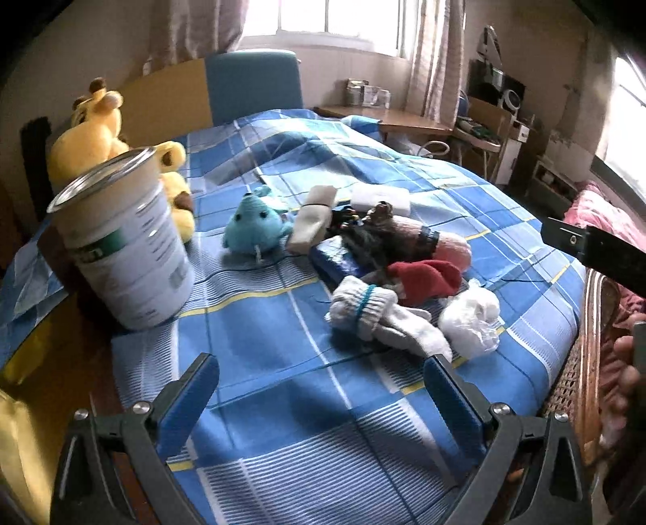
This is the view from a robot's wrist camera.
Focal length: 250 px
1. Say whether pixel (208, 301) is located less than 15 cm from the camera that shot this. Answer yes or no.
no
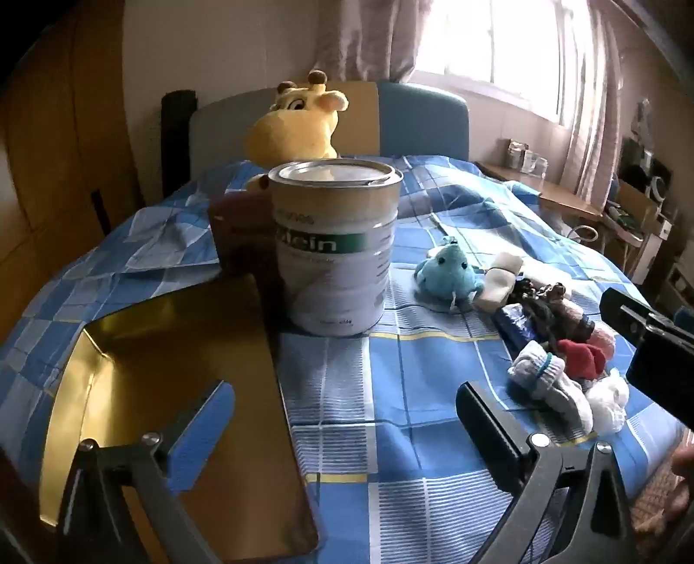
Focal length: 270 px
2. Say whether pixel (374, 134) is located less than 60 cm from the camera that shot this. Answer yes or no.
no
